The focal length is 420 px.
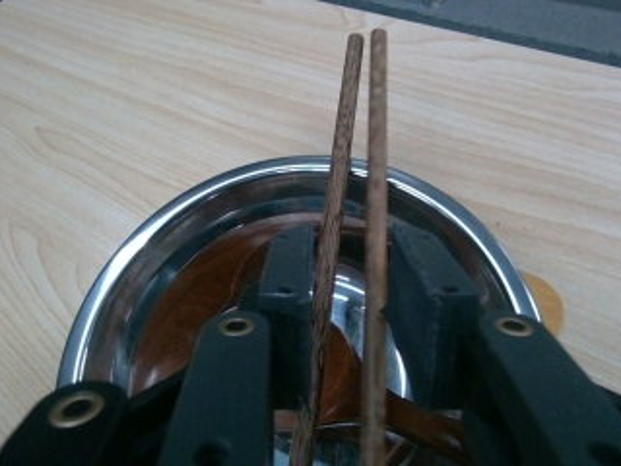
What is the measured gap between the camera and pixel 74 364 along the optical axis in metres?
0.121

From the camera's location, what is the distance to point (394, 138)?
221 mm

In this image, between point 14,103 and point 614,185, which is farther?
point 14,103

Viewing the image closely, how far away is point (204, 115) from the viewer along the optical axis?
24.8 centimetres

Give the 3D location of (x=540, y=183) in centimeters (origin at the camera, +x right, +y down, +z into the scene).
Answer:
(10.8, -2.3, 19.6)

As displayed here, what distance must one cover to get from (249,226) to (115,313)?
5.4 cm

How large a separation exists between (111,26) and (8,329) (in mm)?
233

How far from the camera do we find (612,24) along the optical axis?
3.751 feet

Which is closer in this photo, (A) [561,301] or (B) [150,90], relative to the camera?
(A) [561,301]

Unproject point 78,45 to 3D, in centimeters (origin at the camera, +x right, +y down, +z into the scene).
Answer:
(-16.7, -13.5, 30.3)

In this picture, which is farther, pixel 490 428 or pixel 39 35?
pixel 39 35

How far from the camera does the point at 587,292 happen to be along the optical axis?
6.54 inches

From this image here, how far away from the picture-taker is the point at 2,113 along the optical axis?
0.270 meters

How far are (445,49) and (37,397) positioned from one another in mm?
276

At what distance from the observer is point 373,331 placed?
0.291 ft

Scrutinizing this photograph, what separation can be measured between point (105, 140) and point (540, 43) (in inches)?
49.26

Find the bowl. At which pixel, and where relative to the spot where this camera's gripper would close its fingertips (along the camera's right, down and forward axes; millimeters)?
[129,282], offset (-70, 8, 26)

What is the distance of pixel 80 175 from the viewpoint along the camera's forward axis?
232 millimetres
